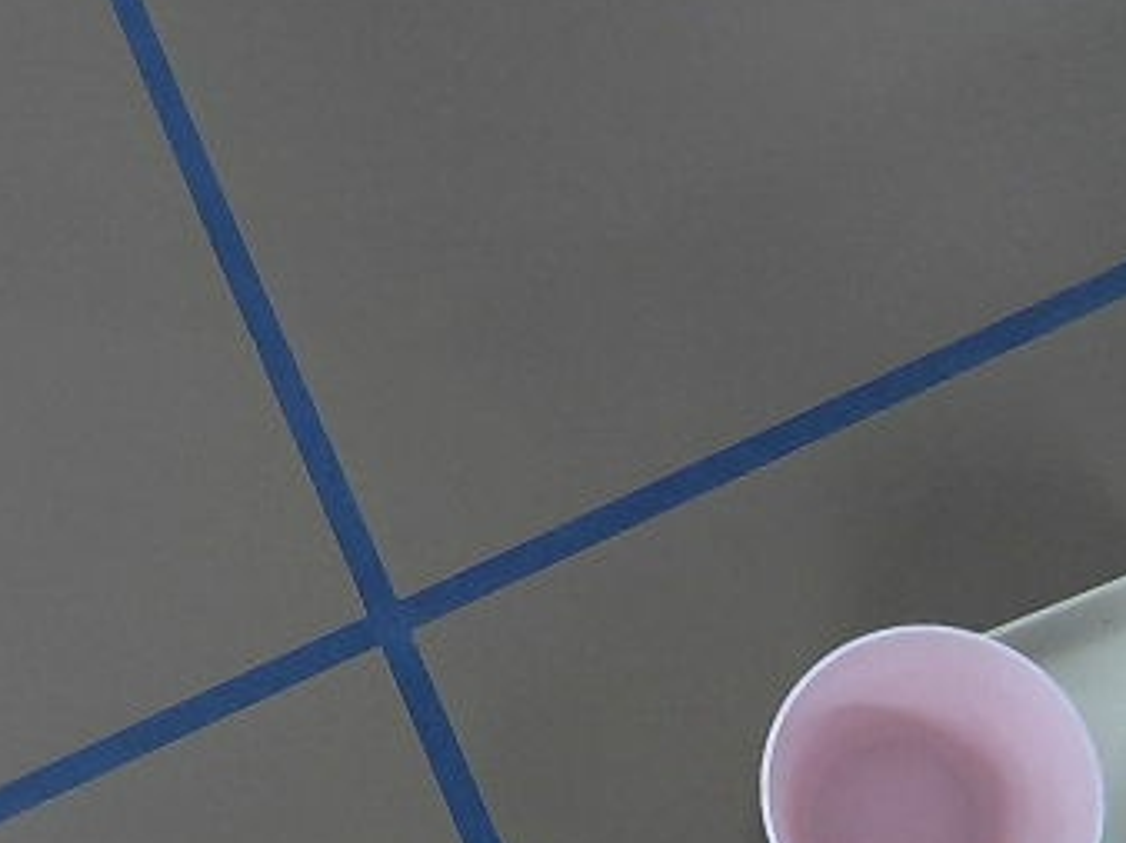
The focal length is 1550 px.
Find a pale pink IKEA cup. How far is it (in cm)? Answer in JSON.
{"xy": [927, 764], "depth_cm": 43.3}
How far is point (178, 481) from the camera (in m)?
0.485
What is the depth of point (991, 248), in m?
0.477
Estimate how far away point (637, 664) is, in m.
0.454
